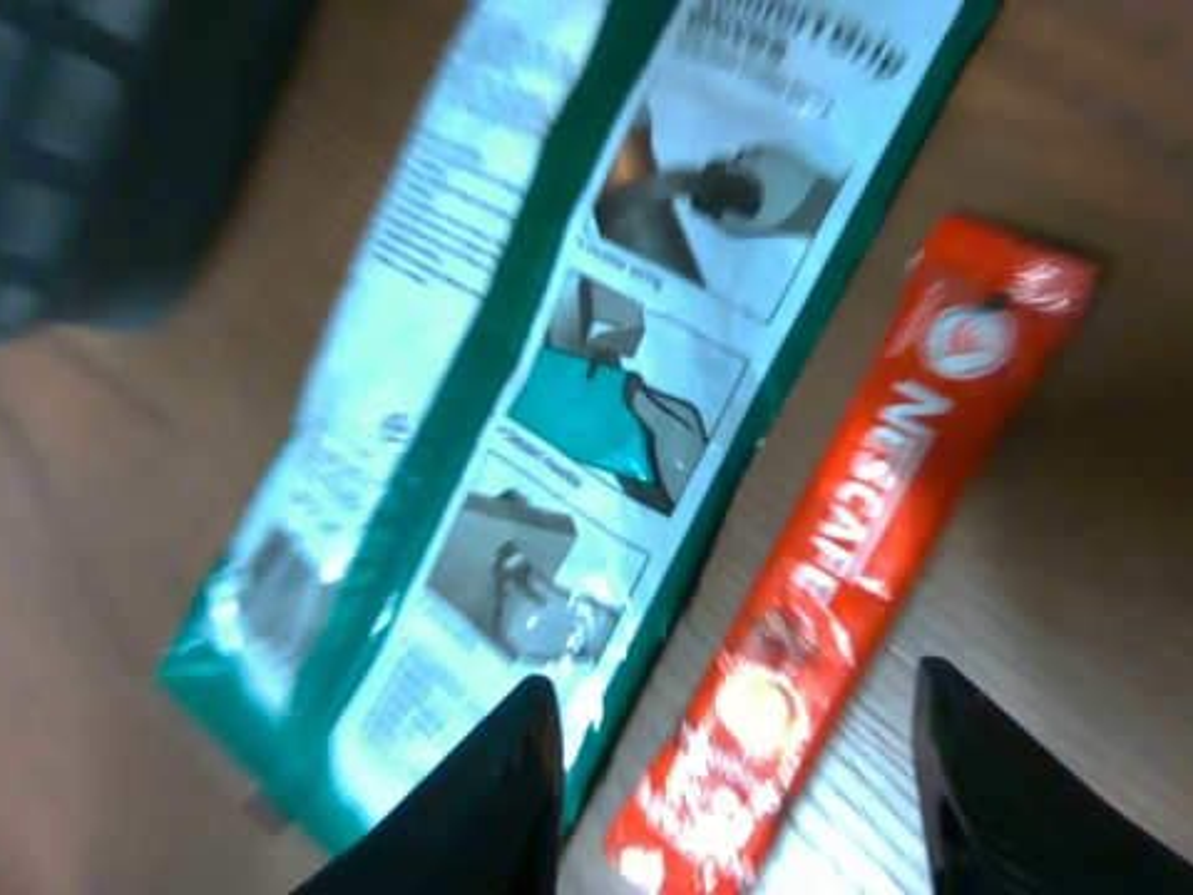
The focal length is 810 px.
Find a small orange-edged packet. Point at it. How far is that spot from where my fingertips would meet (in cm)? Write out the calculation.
Where the fingertips would meet: at (716, 739), depth ≈ 9.5 cm
Small orange-edged packet: at (1000, 287), depth ≈ 15.5 cm
Ahead = object depth − fingertip depth = 15.5 − 9.5 = 6.0 cm
Right of the fingertips ≈ 5.4 cm
Down from the fingertips ≈ -6.5 cm
Total distance = √(ahead² + right² + down²) = √(6.0² + 5.4² + (-6.5)²) = 10.4 cm
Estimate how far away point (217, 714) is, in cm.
22.7
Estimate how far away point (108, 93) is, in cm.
22.0
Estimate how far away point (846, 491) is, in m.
0.160
